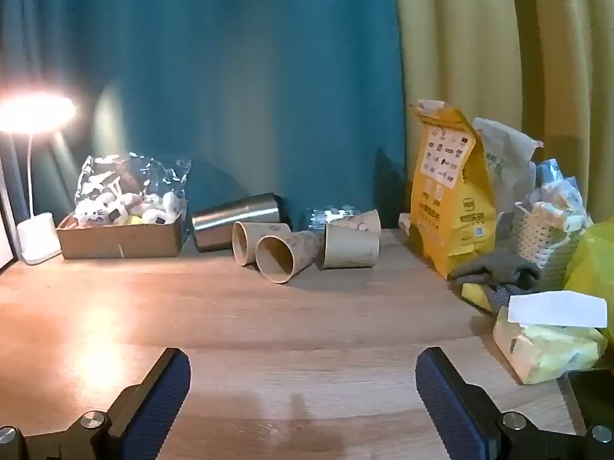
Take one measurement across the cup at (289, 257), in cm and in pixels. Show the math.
Physical size ≈ 9.3 cm
Edge pixels: (256, 261), (317, 254)
Size in pixels = √((317 - 256)² + (261 - 254)²) = 61 px
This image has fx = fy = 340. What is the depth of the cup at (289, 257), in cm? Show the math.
Distance = focal length × physical size / size in pixels = 340 × 9.3 / 61 = 51.8 cm
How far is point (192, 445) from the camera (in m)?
0.25
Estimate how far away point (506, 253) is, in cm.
43.4
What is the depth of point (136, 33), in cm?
47.3
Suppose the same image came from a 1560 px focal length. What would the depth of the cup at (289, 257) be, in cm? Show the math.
Distance = focal length × physical size / size in pixels = 1560 × 9.3 / 61 = 237.8 cm
